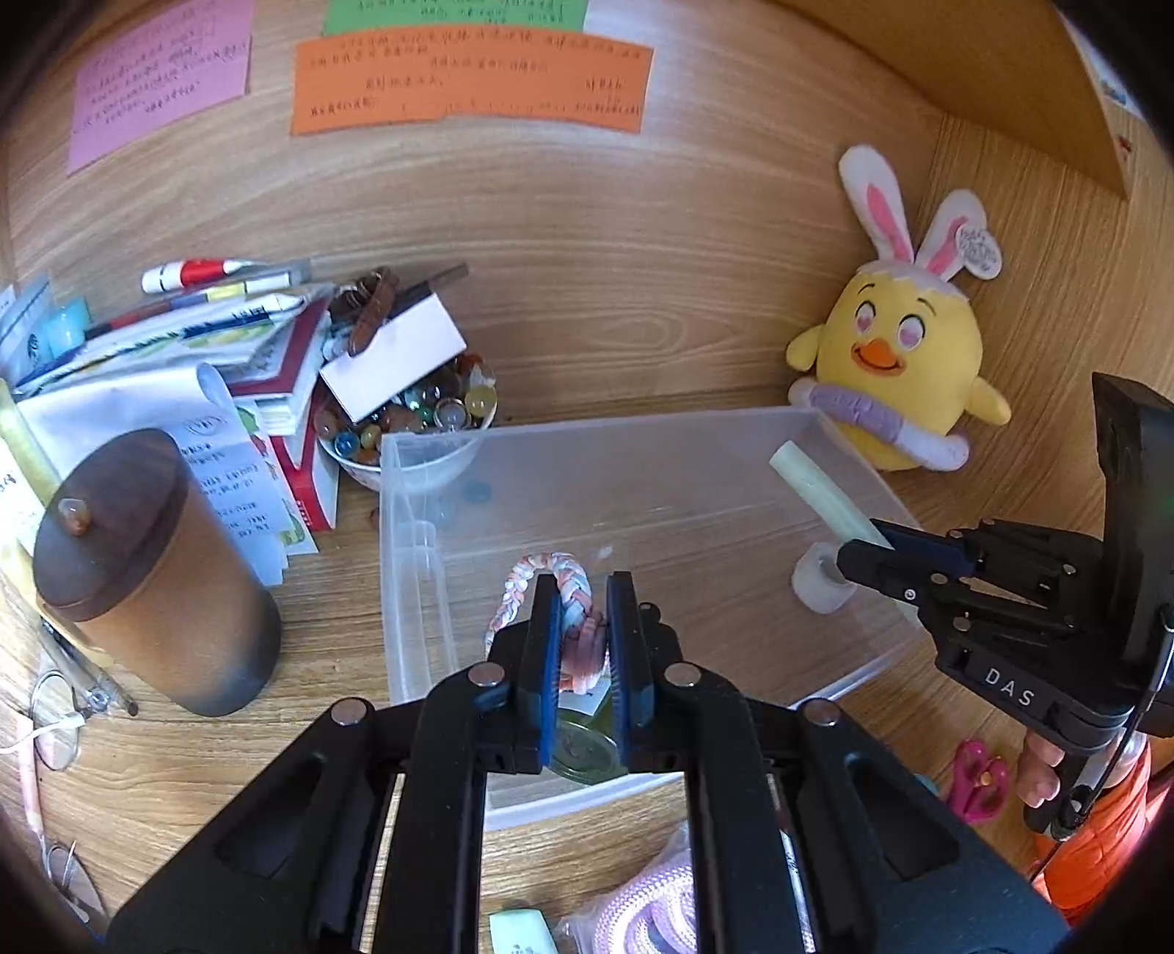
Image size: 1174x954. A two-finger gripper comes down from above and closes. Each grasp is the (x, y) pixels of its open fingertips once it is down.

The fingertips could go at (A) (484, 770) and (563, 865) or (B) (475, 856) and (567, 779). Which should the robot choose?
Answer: A

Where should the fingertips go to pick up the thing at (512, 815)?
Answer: [[557, 768], [583, 842]]

